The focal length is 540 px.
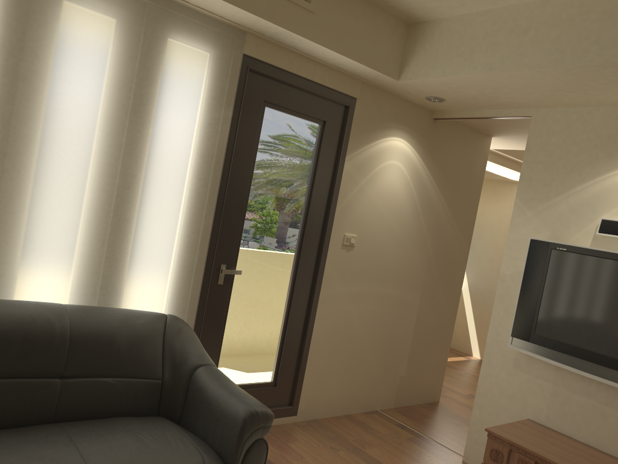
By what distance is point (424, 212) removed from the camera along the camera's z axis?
4644mm

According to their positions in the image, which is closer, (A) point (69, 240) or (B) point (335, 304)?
(A) point (69, 240)

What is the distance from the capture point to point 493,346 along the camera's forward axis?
3841 mm

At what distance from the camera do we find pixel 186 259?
10.7 feet

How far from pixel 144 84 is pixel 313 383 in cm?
247

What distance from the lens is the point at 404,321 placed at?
469cm

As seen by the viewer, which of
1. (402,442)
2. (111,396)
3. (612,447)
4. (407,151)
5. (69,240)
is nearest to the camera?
(111,396)

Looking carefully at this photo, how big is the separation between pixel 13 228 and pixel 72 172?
15.4 inches

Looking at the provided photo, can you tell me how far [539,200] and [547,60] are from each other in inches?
42.6

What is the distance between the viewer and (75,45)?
8.81ft

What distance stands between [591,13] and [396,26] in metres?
1.28

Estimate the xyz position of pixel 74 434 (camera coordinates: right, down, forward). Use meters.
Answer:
(-1.00, 0.86, 2.29)

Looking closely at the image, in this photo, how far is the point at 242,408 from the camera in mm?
2486

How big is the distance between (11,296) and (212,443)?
1.24 meters

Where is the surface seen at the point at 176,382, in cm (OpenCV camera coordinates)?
(-70, 79, 282)

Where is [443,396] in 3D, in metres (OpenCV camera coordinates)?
(1.35, 1.66, 5.39)

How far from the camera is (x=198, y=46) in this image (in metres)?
3.09

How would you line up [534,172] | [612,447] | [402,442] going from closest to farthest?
[612,447] < [534,172] < [402,442]

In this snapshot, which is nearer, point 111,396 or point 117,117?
point 111,396

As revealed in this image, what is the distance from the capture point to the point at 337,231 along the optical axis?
403 centimetres

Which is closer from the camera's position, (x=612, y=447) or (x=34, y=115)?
(x=34, y=115)

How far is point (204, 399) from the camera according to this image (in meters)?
2.66

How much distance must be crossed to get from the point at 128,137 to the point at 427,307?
3.09 m
